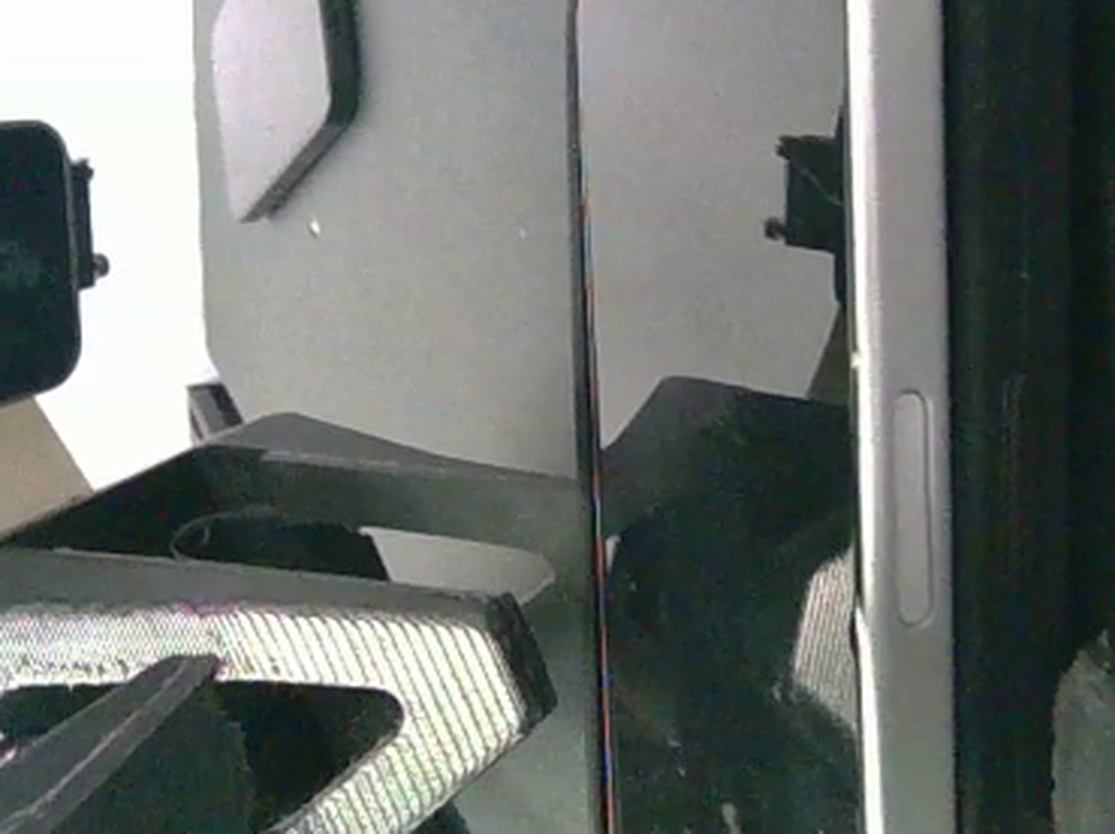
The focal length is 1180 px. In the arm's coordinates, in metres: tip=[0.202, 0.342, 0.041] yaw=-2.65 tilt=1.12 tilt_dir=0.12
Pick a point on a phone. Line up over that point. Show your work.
Phone: pixel (824, 22)
Going straight down, the gripper lands at: (783, 682)
Offset right in the image ≈ 0.006 m
Offset up in the image ≈ 0.054 m
Image right, in the arm's axes = (cos(yaw), sin(yaw)) = (cos(-2.65), sin(-2.65)) = (-0.882, -0.472)
Image up, in the arm's axes = (-sin(yaw), cos(yaw)) = (0.472, -0.882)
Move = offset right · image right + offset up · image up = 0.006 · (-0.882, -0.472) + 0.054 · (0.472, -0.882) = (0.020, -0.050) m
Target = tip + move = (0.202, 0.342) + (0.020, -0.050) = (0.222, 0.292) m
Distance to move = √(0.020² + (-0.050)²) = 0.054 m
Lined up already (within 0.02 m)? 0.054 ≥ 0.02, so no
